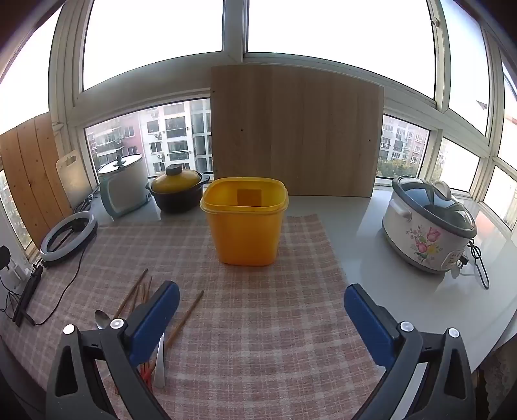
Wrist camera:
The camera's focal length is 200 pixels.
Tell me which is wider in reality: the yellow bin seen at 245,210 or the wooden board seen at 306,129.
=> The wooden board
The white kettle is the target. Which way does the yellow bin seen at 245,210 have to move in the image to reach it, right or left?
=> Left
Thinking about the yellow bin seen at 245,210, would the white kettle need to go farther away from the camera or closer to the camera to end up in the same spot?
=> Closer
